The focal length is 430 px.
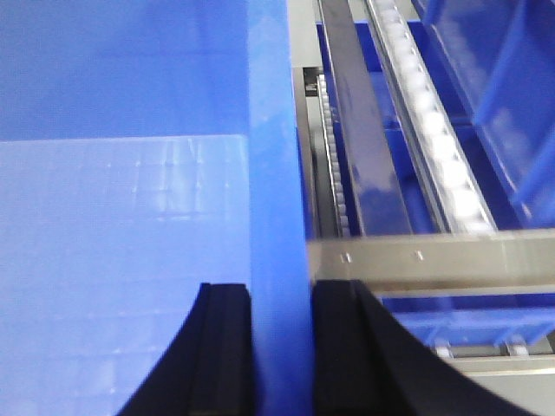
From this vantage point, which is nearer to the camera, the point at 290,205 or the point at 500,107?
the point at 290,205

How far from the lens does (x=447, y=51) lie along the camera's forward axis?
55.0 centimetres

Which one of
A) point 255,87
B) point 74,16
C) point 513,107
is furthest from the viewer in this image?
point 513,107

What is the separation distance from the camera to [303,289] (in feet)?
0.355

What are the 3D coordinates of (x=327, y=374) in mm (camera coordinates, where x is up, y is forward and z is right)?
(-33, 79, 9)

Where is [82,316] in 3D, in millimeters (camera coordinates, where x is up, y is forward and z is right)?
(-73, 263, -117)

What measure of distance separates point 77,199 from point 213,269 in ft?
0.356

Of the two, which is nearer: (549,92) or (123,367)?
(123,367)

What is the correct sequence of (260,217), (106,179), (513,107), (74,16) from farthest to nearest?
1. (513,107)
2. (106,179)
3. (74,16)
4. (260,217)

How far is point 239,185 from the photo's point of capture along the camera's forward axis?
0.302 meters

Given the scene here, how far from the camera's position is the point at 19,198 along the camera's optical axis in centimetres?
29.9

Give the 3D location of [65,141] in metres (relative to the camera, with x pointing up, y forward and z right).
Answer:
(0.039, 0.315, -0.152)

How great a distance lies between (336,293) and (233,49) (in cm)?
19.4

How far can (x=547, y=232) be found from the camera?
1.111ft

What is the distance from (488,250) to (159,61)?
282 mm

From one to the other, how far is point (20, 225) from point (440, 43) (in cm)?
52.5

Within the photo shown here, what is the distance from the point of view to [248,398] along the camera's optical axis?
0.080m

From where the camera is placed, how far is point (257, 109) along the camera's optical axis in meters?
0.164

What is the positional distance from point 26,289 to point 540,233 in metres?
0.370

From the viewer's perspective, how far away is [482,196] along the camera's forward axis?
1.270ft

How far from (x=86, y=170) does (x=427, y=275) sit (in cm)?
27.0

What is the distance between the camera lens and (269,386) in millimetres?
91

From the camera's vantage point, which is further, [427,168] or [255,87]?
[427,168]
